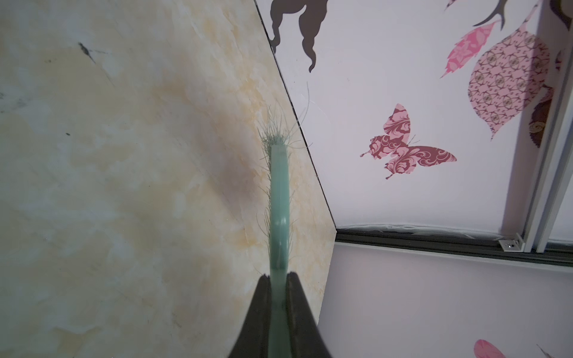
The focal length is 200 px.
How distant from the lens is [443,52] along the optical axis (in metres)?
0.343

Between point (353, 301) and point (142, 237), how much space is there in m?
0.546

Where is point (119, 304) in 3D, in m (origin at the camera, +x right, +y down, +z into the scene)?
(-0.126, 0.100, 0.160)

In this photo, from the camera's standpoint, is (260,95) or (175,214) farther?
(260,95)

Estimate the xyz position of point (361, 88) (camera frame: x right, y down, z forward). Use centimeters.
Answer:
(17.5, -16.2, 42.3)

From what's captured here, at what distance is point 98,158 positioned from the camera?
156 millimetres

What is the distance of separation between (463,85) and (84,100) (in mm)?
528

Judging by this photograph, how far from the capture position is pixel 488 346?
385 mm

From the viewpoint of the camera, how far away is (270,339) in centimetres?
7.6

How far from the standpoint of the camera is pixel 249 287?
283 mm

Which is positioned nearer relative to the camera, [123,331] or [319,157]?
[123,331]

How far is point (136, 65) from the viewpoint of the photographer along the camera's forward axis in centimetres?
18.4

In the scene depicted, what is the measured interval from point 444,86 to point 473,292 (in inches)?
16.88

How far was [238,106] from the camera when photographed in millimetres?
294

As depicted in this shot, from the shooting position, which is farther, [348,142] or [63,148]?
[348,142]

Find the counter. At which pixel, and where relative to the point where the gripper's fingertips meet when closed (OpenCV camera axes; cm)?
[124, 186], offset (-12.8, -3.8, 7.4)

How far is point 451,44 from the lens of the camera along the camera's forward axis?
0.333m

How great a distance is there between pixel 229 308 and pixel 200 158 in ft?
0.584

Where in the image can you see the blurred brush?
(279,210)
